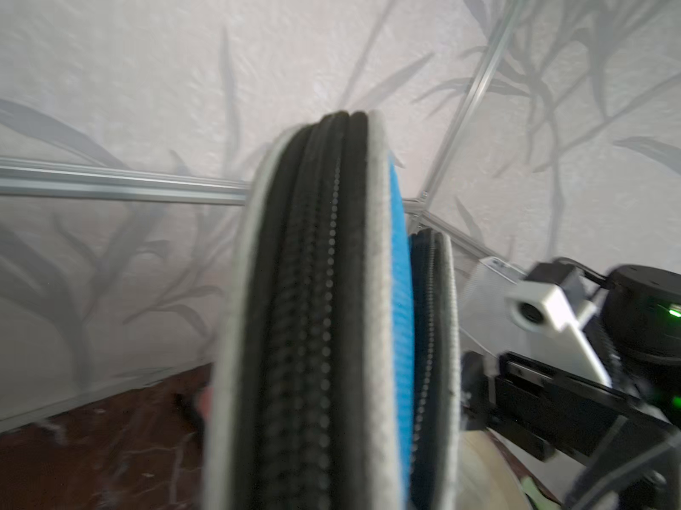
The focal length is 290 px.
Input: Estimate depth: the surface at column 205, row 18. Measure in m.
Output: Close to 0.362 meters.
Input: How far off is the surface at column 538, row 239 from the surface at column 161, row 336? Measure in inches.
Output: My estimate is 34.5 inches.
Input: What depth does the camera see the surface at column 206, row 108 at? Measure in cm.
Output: I'd say 41.5 centimeters.
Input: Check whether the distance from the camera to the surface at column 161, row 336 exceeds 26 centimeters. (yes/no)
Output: Yes.
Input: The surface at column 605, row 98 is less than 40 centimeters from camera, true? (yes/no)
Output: No.
